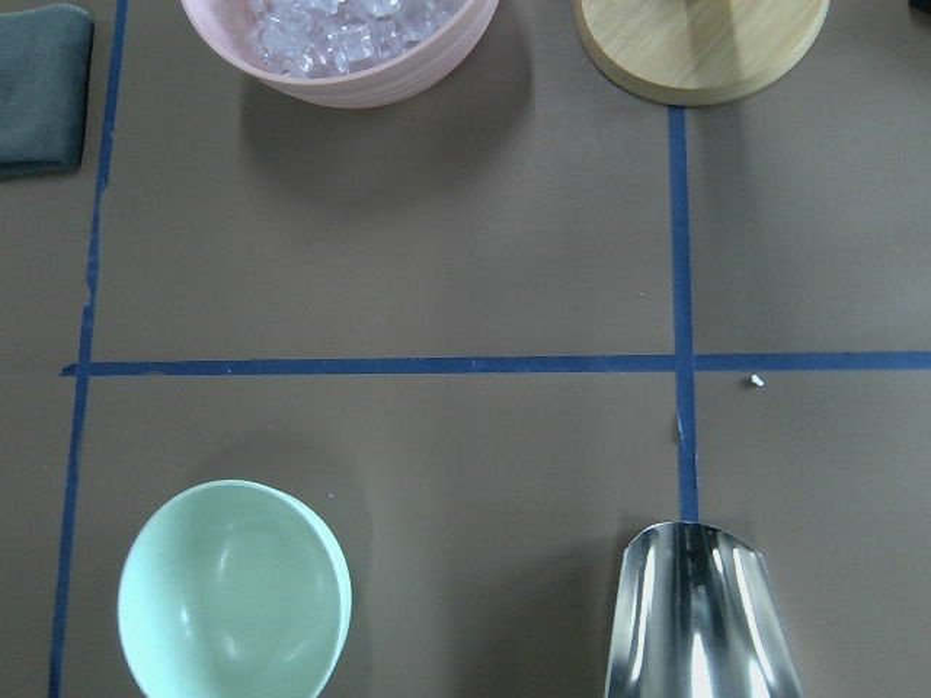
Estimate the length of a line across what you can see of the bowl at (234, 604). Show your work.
Real size: about 13.3 cm
Edges: (120, 588), (349, 588)
Apparent size = 349 - 120 = 229 px
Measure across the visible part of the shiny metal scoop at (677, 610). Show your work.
Real size: about 8.1 cm
Edges: (616, 610), (776, 610)
Apparent size = 776 - 616 = 160 px
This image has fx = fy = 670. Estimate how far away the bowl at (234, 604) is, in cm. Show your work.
Depth = focal length * real size / apparent size = 670 * 13.3 / 229 = 38.9 cm
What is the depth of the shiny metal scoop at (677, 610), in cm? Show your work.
Depth = focal length * real size / apparent size = 670 * 8.1 / 160 = 33.9 cm
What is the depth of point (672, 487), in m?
0.380
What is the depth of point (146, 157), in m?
0.483
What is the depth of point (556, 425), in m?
0.397
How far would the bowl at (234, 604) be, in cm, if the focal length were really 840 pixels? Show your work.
Depth = focal length * real size / apparent size = 840 * 13.3 / 229 = 48.8 cm
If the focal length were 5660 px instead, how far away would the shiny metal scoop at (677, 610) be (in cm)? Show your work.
Depth = focal length * real size / apparent size = 5660 * 8.1 / 160 = 286.5 cm
